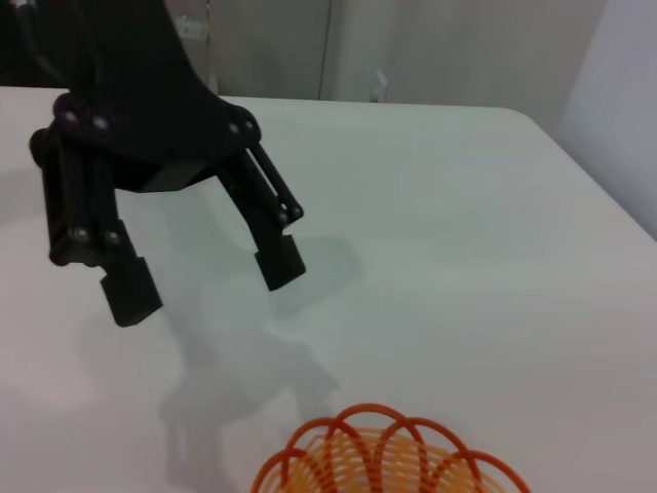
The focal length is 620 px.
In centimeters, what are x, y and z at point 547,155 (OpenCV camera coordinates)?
(22.4, -9.8, 66.0)

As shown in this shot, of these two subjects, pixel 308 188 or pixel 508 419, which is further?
pixel 308 188

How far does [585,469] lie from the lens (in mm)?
354

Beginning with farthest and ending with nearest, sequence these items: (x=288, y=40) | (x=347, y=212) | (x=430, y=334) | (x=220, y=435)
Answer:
(x=288, y=40) > (x=347, y=212) > (x=430, y=334) > (x=220, y=435)

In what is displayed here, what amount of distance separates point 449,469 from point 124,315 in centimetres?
16.3

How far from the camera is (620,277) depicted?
0.508 meters

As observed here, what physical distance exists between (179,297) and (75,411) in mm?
100

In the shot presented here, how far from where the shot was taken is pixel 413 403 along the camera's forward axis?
0.370 metres

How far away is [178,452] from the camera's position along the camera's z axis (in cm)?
31.9

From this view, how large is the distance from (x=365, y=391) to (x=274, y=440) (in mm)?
64

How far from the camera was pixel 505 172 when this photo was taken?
24.28 inches

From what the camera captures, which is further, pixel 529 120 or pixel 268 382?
pixel 529 120

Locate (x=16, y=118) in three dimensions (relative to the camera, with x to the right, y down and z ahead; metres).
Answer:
(-0.274, -0.111, 0.540)

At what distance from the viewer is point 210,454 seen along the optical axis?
0.321 meters

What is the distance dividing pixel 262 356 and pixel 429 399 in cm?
10.4

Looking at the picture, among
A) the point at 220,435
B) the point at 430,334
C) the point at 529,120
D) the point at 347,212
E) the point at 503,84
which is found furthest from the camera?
the point at 503,84

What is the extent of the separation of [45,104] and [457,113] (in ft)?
1.390

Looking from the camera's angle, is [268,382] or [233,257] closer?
[268,382]

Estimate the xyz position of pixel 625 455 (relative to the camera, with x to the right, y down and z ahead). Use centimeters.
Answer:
(17.0, 12.1, 36.7)

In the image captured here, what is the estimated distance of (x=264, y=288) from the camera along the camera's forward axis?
426 millimetres

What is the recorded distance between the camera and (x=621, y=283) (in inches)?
19.75

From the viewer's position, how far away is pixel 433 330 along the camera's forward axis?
0.422m

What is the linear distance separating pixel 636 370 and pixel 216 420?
0.928 feet
